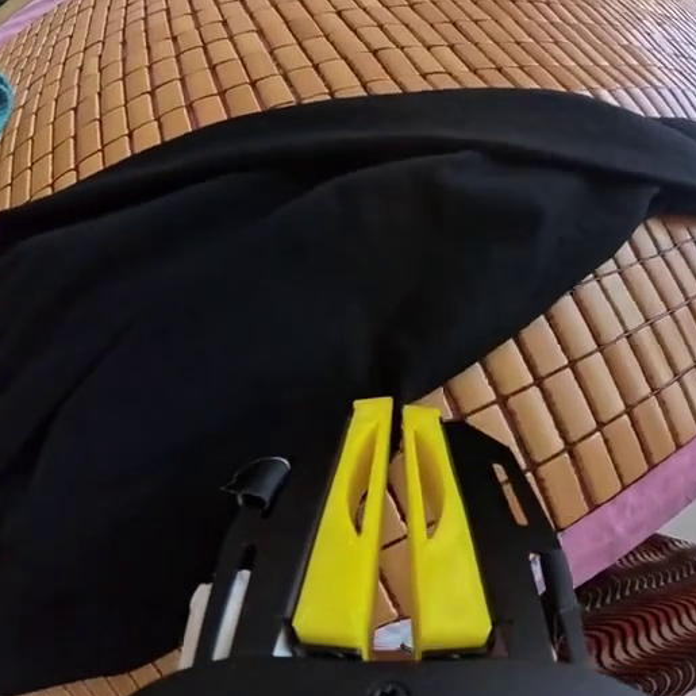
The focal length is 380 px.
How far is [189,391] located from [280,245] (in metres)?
0.116

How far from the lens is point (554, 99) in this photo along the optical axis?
1.030ft

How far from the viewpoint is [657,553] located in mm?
514

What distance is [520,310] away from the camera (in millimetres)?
266

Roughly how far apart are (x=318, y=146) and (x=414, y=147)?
76 millimetres

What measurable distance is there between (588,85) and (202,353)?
0.523m

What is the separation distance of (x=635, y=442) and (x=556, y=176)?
237 millimetres

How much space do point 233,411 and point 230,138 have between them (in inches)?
8.96

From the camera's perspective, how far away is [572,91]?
0.349 m

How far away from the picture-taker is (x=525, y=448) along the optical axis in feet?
0.797

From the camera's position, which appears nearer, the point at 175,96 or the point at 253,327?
the point at 253,327

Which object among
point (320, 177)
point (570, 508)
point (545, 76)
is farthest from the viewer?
point (545, 76)

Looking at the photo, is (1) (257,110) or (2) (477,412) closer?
(2) (477,412)

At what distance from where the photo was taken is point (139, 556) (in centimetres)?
22.0

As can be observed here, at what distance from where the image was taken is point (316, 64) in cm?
36.0

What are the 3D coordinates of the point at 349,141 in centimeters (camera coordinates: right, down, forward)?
(-0.3, -16.7, 28.8)

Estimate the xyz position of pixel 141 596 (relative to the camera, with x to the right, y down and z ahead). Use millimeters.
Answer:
(-157, 169, 216)

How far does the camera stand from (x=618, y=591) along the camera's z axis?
0.432 metres

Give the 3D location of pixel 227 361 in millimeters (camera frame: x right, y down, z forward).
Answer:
(-79, 7, 247)

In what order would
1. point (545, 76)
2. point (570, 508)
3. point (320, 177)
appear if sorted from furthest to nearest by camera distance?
point (545, 76), point (320, 177), point (570, 508)

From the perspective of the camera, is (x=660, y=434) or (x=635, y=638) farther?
(x=635, y=638)

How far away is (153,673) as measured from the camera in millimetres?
216

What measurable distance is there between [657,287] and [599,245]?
77mm
